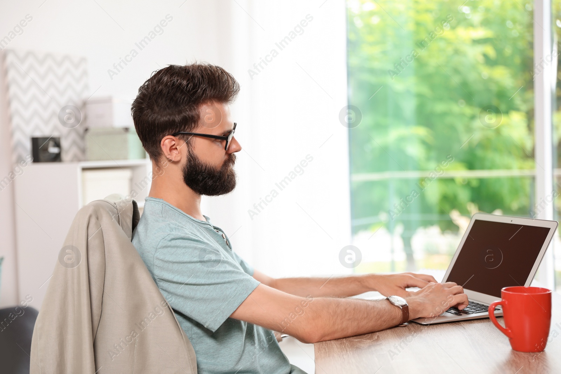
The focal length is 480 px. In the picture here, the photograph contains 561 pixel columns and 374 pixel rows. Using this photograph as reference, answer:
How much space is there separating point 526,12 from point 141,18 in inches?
92.3

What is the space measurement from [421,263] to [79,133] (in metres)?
2.42

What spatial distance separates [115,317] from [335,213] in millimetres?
2275

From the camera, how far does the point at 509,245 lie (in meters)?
1.21

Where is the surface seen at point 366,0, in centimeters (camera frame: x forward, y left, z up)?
(334, -60, 130)

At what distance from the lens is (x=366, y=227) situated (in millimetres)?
3484

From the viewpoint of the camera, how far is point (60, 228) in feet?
7.48

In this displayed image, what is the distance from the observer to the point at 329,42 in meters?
3.15

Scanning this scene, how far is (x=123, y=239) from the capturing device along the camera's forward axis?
1.06 metres

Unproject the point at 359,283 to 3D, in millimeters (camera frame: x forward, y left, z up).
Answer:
(1415, -235, -287)

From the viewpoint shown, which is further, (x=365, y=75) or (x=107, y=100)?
(x=365, y=75)

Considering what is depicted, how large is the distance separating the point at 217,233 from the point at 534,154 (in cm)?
242

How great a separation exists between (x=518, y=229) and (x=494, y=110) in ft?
7.02

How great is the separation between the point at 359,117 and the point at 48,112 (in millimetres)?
1995

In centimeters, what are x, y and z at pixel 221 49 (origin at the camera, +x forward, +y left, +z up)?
(335, 42, 97)

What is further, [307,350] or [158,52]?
[158,52]

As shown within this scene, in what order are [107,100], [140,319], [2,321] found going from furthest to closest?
[107,100], [2,321], [140,319]

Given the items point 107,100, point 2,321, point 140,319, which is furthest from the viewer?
point 107,100

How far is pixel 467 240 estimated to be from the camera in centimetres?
134

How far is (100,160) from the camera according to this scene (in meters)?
2.42

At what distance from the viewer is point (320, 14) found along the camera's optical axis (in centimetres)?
317

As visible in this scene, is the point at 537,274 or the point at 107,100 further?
the point at 537,274

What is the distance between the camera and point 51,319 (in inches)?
39.3
